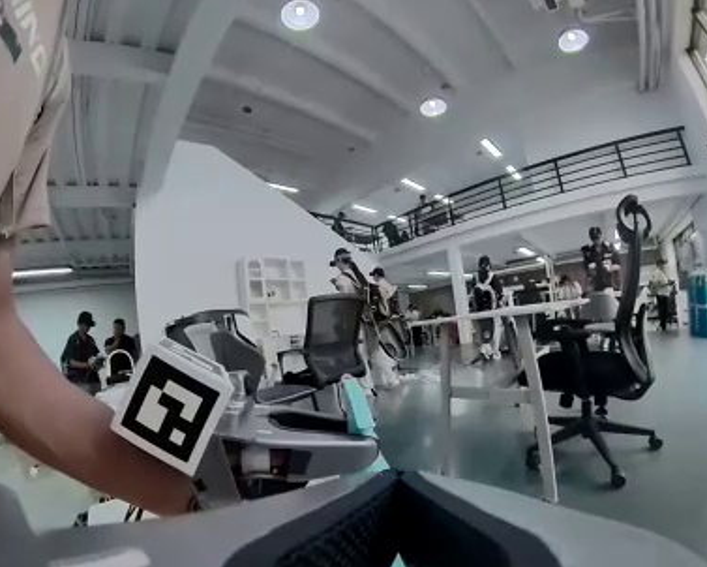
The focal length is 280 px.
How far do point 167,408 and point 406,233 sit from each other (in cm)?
815.4

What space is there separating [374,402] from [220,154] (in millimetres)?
4020

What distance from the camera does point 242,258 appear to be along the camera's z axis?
3.910 meters

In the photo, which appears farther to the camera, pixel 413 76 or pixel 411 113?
pixel 411 113

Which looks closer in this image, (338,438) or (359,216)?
(338,438)

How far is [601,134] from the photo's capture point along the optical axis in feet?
13.314

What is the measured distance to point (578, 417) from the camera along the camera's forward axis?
3.173 feet

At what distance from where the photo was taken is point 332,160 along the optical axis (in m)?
8.883

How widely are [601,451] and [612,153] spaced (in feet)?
18.819

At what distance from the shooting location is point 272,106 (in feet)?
20.781

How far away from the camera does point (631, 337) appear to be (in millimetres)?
747

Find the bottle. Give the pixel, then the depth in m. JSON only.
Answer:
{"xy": [357, 410], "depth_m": 0.232}

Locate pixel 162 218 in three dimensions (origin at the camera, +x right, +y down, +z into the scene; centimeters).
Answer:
(-221.0, -80.4, 311.1)

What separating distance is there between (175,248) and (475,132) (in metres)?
6.582

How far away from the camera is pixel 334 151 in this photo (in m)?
8.443

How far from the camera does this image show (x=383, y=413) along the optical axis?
215.5 centimetres

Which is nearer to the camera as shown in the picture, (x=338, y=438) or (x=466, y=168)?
(x=338, y=438)

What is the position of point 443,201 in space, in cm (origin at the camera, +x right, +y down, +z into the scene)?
(227.0, -217.5, 716.0)
